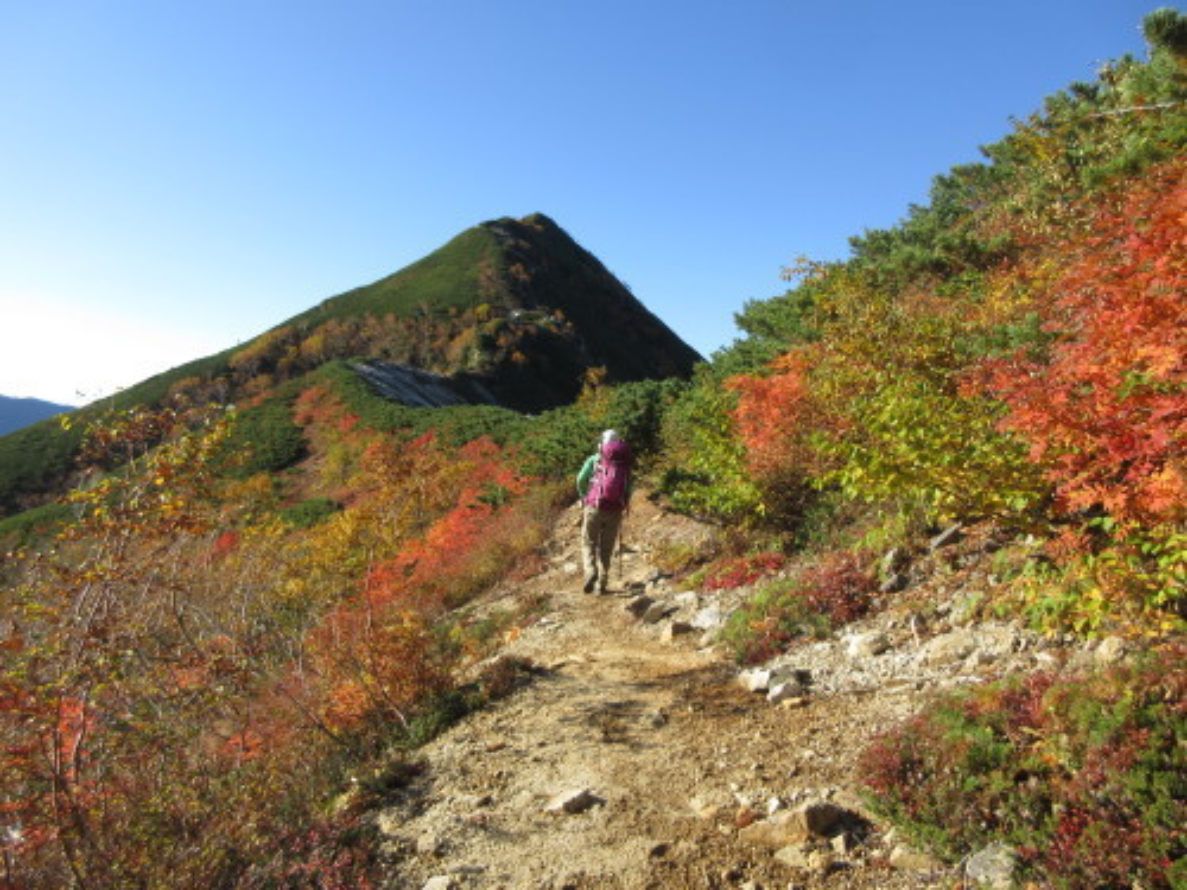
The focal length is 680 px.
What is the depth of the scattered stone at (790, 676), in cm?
559.0
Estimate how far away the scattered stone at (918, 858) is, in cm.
327.1
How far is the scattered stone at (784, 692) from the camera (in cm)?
533.6
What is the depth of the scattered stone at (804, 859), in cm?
346.3
